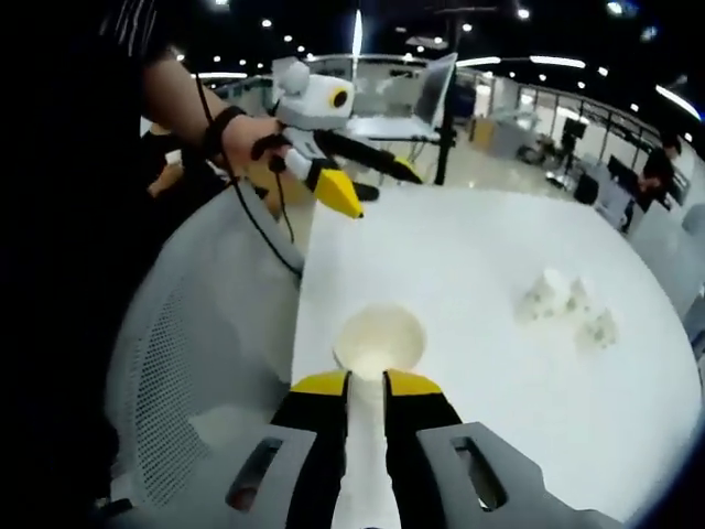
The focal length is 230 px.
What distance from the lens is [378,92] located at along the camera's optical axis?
471.2 cm

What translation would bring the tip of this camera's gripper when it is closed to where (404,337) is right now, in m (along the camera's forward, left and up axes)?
(0.049, -0.021, 0.000)

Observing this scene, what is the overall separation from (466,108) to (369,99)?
96.59 inches

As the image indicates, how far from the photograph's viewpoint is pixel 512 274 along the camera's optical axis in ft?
1.189

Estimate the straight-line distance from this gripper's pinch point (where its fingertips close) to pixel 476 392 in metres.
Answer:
0.173

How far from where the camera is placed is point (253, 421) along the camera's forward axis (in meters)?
0.190

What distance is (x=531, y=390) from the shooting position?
0.681 feet

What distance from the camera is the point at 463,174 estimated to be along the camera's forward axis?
3.150 m

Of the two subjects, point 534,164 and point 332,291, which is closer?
point 332,291

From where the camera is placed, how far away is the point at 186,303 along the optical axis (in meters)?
0.177

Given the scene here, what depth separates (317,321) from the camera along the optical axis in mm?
298

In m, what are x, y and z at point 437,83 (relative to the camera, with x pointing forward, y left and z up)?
(0.455, -0.196, 0.491)

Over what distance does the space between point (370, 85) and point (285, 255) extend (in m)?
6.334

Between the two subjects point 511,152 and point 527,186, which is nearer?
point 527,186

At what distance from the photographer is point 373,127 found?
633 mm

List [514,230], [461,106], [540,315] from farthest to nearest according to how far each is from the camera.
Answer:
1. [461,106]
2. [514,230]
3. [540,315]

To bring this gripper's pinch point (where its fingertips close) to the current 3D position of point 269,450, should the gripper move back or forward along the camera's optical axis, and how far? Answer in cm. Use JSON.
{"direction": "back", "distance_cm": 7.8}

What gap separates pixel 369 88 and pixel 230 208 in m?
6.341

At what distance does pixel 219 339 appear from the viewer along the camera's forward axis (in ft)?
0.657

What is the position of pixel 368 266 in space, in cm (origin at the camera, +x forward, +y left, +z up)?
(37.8, -0.7, 0.3)

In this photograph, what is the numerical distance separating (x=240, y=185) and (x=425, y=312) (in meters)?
0.313

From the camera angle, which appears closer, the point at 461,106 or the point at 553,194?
the point at 553,194

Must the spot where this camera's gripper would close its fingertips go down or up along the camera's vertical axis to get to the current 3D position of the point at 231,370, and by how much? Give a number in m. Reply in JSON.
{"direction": "down", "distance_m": 0.052}

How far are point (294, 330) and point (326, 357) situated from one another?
76mm

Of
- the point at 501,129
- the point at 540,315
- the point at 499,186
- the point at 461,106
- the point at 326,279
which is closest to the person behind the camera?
the point at 540,315

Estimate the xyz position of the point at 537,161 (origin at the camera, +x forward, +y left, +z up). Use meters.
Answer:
(3.828, -3.928, 2.420)

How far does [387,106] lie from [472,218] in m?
5.934
